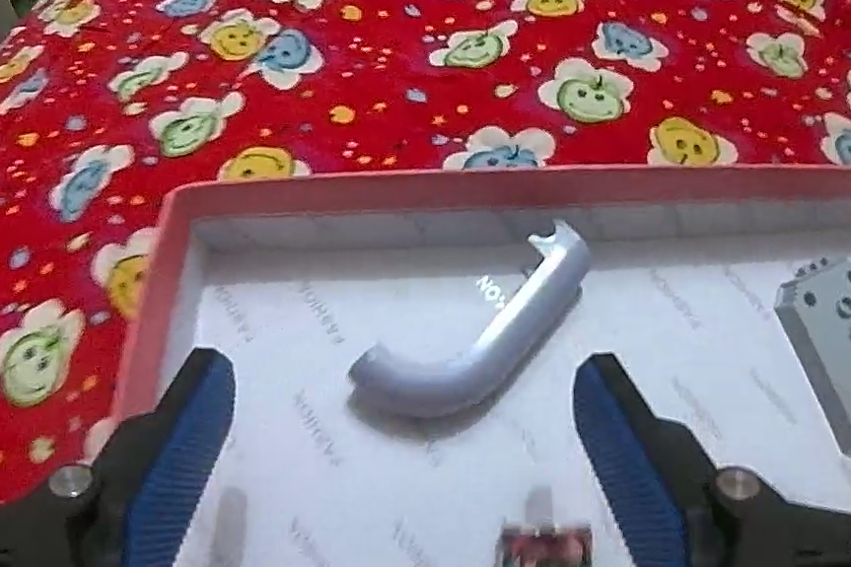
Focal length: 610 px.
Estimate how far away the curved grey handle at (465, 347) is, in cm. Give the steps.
Physical size ≈ 7.0 cm
Endpoints: (378, 409), (589, 260)
Size in the image = √((589 − 378)² + (409 − 260)²) = 258 px
Distance from the camera = focal length × physical size / size in the image = 610 × 7.0 / 258 = 16.6 cm
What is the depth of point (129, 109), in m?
0.242
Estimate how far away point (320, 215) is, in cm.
17.1
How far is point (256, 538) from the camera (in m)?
0.138
